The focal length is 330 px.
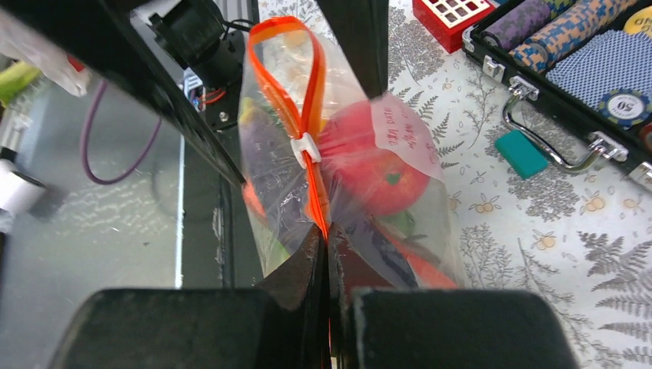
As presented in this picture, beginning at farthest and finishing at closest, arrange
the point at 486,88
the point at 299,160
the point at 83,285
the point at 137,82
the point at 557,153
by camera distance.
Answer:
the point at 83,285, the point at 486,88, the point at 557,153, the point at 299,160, the point at 137,82

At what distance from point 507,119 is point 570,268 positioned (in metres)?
0.163

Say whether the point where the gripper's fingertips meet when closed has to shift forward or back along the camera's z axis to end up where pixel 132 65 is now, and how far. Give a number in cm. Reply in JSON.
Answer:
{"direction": "back", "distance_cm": 5.8}

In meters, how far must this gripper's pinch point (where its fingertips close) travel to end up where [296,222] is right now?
0.017

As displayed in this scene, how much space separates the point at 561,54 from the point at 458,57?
113 mm

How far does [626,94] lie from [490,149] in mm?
127

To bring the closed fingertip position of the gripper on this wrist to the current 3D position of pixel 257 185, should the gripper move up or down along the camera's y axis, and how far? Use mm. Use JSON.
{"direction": "up", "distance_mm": 20}

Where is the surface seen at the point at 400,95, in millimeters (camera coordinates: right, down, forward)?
(91, -119, 428)

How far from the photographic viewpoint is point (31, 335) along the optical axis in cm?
44.7

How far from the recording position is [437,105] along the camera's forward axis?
1.331 feet

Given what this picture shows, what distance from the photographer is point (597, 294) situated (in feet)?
0.936

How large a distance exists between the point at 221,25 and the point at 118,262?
350 millimetres

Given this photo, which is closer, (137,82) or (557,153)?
(137,82)

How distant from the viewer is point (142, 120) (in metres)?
0.565

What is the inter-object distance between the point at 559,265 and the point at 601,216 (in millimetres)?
63

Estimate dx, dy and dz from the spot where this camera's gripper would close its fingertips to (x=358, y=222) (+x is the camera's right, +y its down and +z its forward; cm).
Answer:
(1.5, -0.2, 0.6)

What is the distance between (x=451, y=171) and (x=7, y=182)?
0.670 metres

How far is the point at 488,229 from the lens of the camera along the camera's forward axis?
333mm

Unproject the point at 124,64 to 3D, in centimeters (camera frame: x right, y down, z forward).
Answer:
(-5.6, -3.4, 9.0)

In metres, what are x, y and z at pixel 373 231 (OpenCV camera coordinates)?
(0.021, 0.021, 0.158)

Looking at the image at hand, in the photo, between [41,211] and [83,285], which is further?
[41,211]

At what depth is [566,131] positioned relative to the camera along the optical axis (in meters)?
0.348

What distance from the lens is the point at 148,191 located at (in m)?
0.489

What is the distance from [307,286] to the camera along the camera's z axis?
79 millimetres

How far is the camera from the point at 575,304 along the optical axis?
28.7cm

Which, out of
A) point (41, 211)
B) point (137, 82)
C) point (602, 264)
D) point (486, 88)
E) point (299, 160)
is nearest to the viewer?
point (137, 82)

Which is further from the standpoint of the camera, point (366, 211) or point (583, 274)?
point (583, 274)
